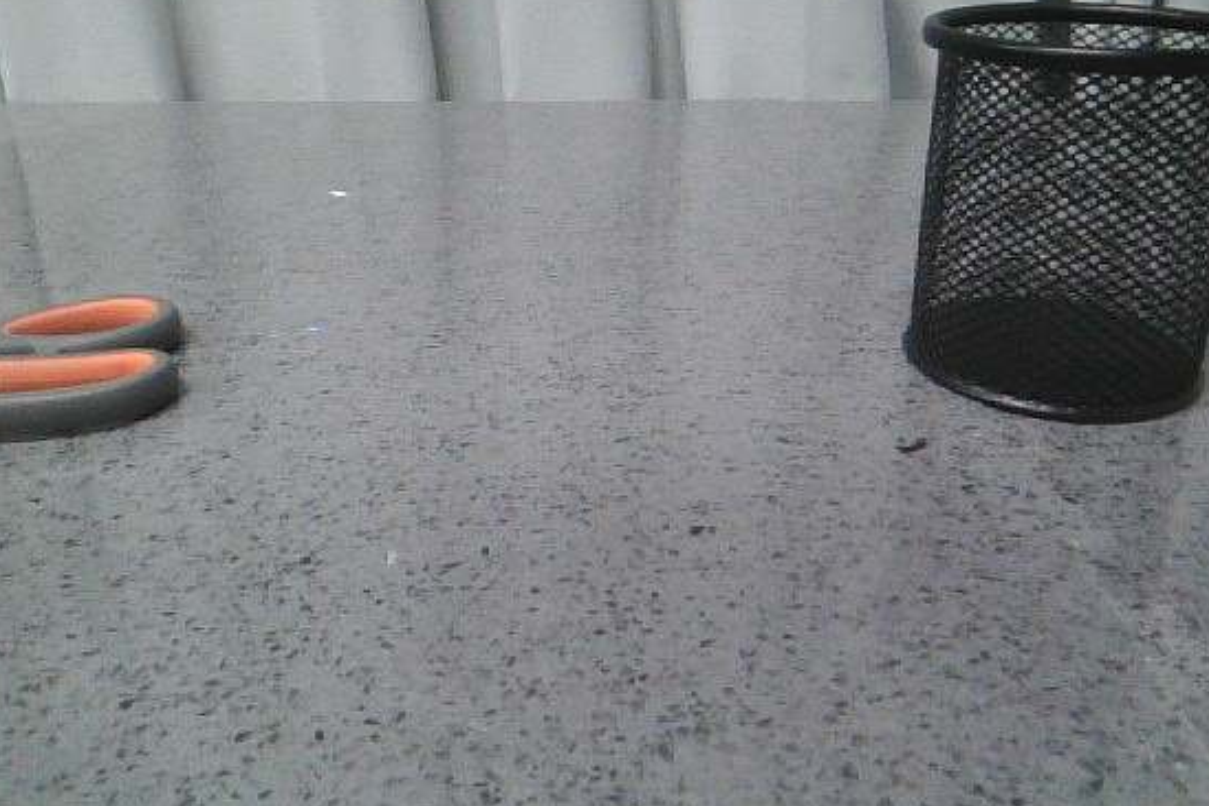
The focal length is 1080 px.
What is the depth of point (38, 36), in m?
0.66
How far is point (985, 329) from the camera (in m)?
0.29
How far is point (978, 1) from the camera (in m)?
0.69
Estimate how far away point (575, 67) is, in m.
0.67
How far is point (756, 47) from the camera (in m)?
0.66
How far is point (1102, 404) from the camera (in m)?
0.29
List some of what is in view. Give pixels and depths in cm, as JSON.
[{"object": "orange and grey scissors", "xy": [82, 366], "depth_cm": 30.2}, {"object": "black mesh pen bucket", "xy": [1086, 161], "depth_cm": 26.2}]
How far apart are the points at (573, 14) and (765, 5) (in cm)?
11.5
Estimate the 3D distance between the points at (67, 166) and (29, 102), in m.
0.04
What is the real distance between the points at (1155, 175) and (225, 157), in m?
0.62
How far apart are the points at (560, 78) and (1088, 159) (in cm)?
45.5
